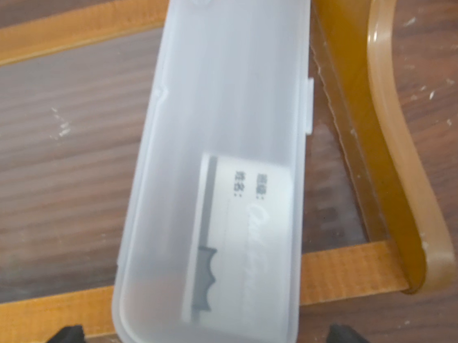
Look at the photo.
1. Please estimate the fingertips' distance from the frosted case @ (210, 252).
3.3 centimetres
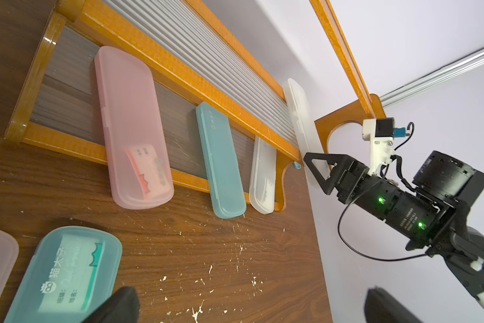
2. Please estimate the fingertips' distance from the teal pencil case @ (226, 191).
31.8 centimetres
